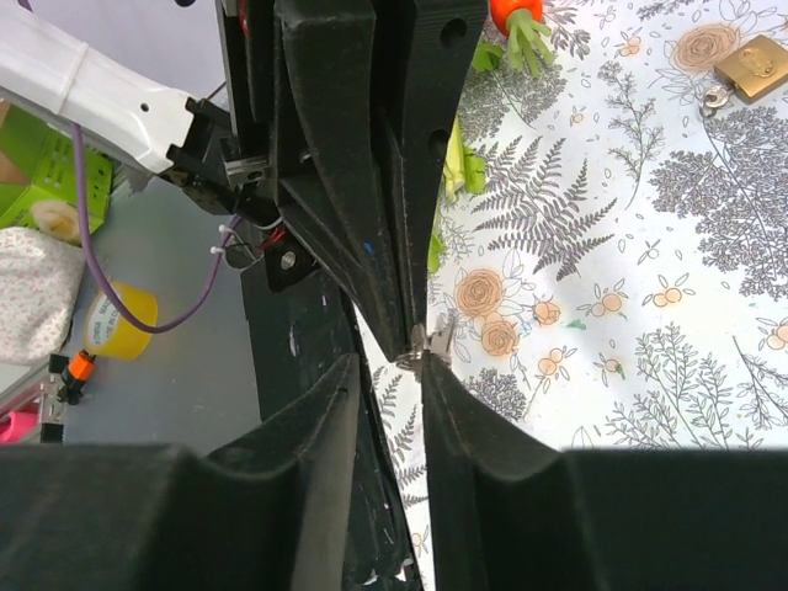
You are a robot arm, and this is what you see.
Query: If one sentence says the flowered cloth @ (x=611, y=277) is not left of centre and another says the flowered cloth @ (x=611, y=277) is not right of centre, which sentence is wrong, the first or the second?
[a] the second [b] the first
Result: [a] the second
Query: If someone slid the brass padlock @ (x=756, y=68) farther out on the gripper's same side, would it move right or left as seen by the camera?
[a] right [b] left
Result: [a] right
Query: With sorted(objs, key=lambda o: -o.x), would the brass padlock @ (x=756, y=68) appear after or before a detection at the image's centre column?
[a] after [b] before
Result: [b] before
